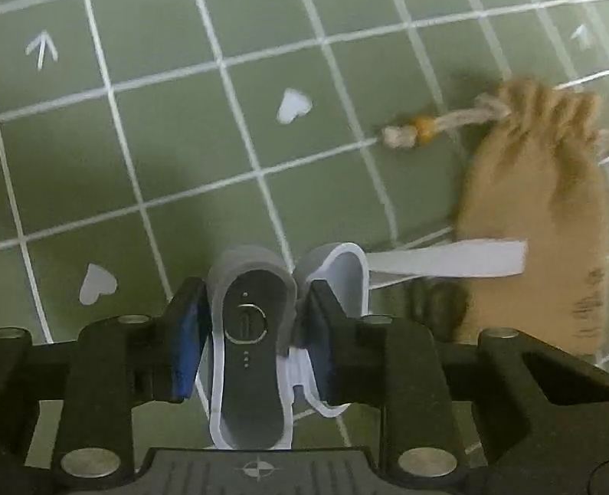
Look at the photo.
How far away from the viewer does the point at column 552, row 379 sit?
(a) 16.6 cm (b) 8.3 cm
Answer:
b
the depth at the point at column 18, row 239?
(a) 9.3 cm (b) 19.6 cm
Answer:
b
The point at column 605, row 99 and the point at column 245, row 210: which one is nearer to the camera?
(a) the point at column 245, row 210 (b) the point at column 605, row 99
Answer:
a
Along the viewing direction, how far away is the point at column 106, row 94?
(a) 13.7 cm (b) 21.2 cm
Answer:
b
Estimate depth: the point at column 240, row 18.
(a) 13.2 cm (b) 41.0 cm (c) 23.3 cm
Answer:
c
Less than 10 cm between the lens and the point at column 572, row 368?
(a) No (b) Yes
Answer:
b
